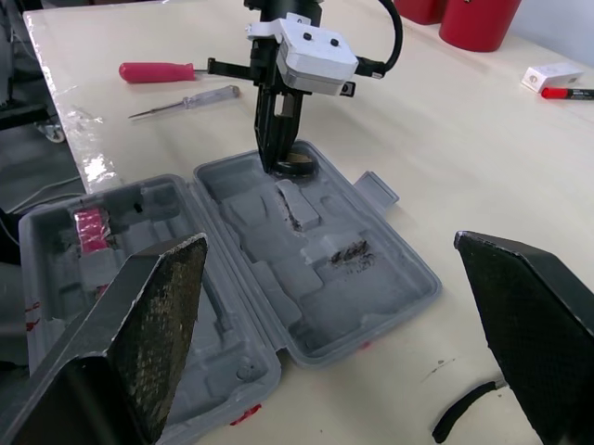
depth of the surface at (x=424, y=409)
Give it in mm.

~212 mm.

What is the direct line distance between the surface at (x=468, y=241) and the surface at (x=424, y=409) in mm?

~162 mm.

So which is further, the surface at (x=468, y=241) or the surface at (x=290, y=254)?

The surface at (x=290, y=254).

